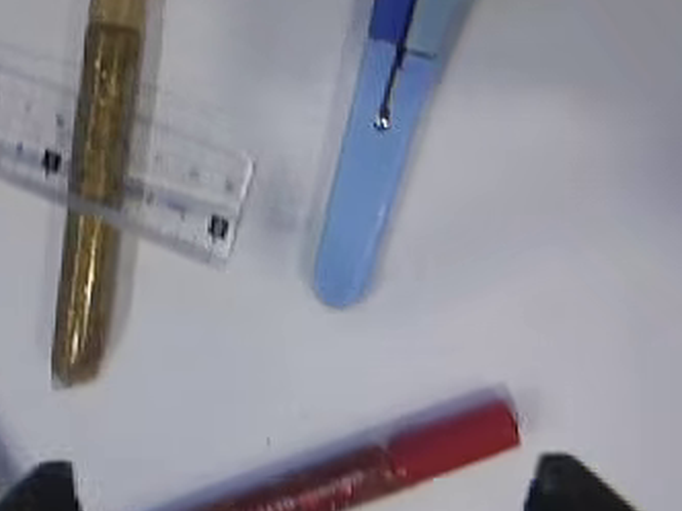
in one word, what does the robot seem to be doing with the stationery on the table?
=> sorting
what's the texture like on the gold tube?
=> it looks shiny and glittery.
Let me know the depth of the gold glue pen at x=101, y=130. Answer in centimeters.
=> approximately 26.2 cm
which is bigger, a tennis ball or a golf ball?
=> a tennis ball
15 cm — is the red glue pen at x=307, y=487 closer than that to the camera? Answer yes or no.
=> no
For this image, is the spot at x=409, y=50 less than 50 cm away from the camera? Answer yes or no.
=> yes
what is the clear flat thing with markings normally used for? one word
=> measuring
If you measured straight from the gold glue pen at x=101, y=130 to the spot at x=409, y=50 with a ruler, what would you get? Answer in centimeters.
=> approximately 8.2 cm
